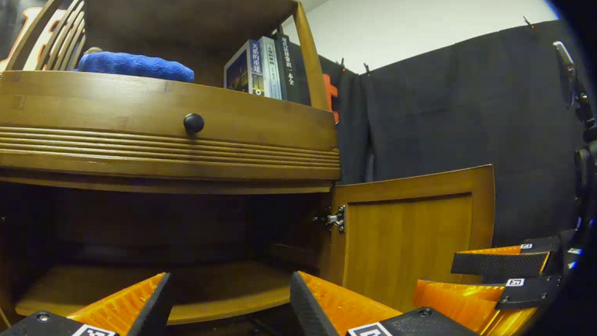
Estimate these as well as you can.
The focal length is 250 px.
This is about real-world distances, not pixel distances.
The direct distance between pixel column 355, row 32 and pixel column 119, row 65 works out to 1.599 metres.
The distance from the camera to pixel column 119, row 65 is 0.246 metres.
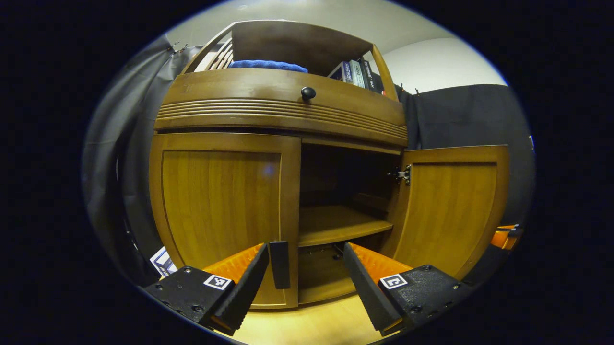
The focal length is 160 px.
The direct distance between pixel column 251, row 239 and pixel column 266, row 170 works out to 0.138 metres.
The distance from the camera to pixel column 406, row 255 is 0.275 metres.
